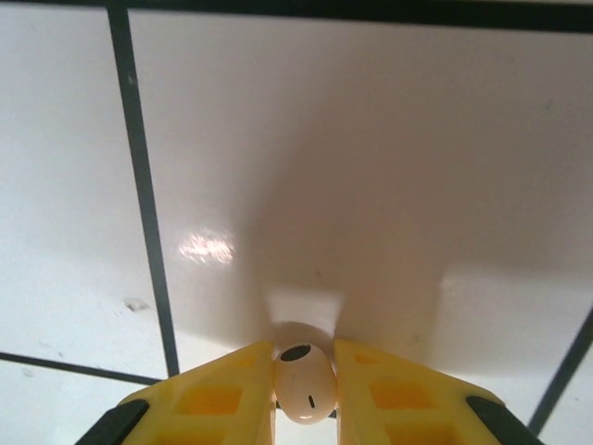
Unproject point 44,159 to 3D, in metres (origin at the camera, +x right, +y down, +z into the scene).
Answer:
(-0.056, -0.015, 0.080)

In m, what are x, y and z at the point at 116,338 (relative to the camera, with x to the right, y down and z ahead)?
(-0.052, 0.032, 0.104)

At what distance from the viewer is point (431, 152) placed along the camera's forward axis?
0.07m

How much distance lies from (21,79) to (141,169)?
0.093ft

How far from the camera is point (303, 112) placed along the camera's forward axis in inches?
2.65

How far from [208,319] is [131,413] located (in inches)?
1.41

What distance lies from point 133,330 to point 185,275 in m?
0.03

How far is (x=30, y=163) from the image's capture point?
8.1 centimetres

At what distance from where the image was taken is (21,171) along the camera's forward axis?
3.26 inches

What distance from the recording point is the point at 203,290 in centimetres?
9.1

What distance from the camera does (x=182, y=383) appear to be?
0.229ft

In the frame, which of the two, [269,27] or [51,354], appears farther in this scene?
[51,354]

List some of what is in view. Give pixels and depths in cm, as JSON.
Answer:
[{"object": "pale beige earbud", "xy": [306, 382], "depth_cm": 8.4}]

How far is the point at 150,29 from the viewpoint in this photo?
2.54 inches

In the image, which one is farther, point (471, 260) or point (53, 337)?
point (53, 337)

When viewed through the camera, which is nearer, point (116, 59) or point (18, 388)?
point (116, 59)

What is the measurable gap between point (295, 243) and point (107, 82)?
0.161 feet

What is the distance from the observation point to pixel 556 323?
80 millimetres
